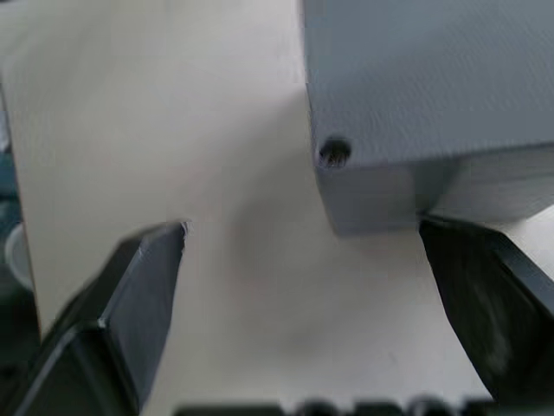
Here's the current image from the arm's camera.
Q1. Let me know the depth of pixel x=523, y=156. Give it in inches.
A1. roughly 2.7 in

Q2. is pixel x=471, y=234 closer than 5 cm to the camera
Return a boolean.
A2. false

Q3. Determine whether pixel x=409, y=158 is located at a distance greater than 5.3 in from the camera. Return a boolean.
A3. false

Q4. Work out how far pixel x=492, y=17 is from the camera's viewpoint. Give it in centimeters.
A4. roughly 7.4 cm

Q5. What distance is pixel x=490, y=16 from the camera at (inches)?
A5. roughly 2.9 in

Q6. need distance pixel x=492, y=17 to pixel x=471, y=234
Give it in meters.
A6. roughly 0.048 m

